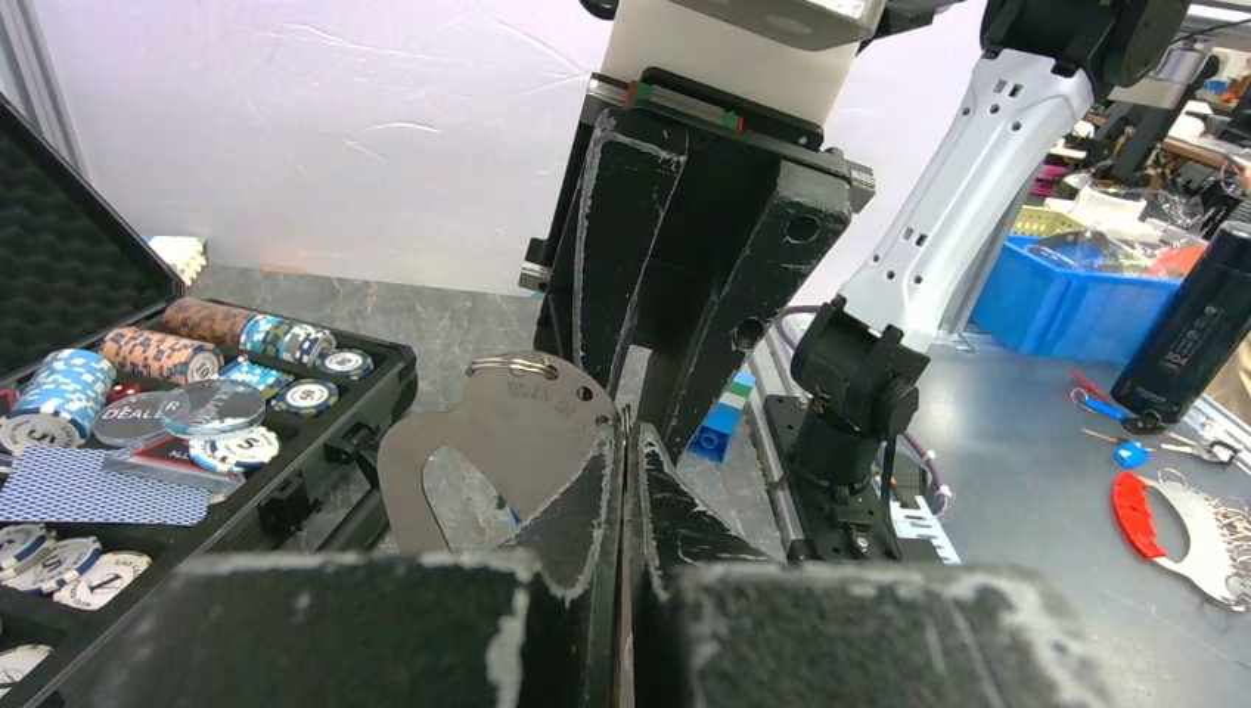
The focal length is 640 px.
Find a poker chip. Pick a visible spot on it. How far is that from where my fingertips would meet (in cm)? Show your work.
Where the fingertips would meet: at (627, 436), depth ≈ 14.9 cm
Poker chip: at (306, 398), depth ≈ 43.9 cm
Forward = object depth - fingertip depth = 43.9 - 14.9 = 29.0 cm
Right of the fingertips ≈ -22.6 cm
Down from the fingertips ≈ 1.1 cm
Distance = sqrt(forward^2 + right^2 + down^2) = sqrt(29.0^2 + (-22.6)^2 + 1.1^2) = 36.8 cm
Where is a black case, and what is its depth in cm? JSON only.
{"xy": [89, 280], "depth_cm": 49.5}
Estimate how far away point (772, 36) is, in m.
0.143
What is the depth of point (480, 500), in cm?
46.0
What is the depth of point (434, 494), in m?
0.458
